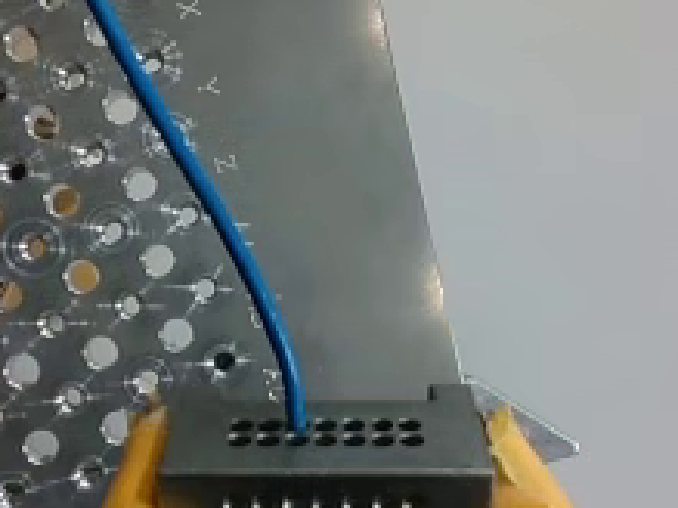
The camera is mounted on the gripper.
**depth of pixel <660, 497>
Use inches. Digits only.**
11.2

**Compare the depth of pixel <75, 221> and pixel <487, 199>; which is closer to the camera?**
pixel <75, 221>

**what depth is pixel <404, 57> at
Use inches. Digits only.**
10.7

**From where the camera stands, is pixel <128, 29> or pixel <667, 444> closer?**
pixel <128, 29>

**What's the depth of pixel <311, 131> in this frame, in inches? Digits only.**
9.8

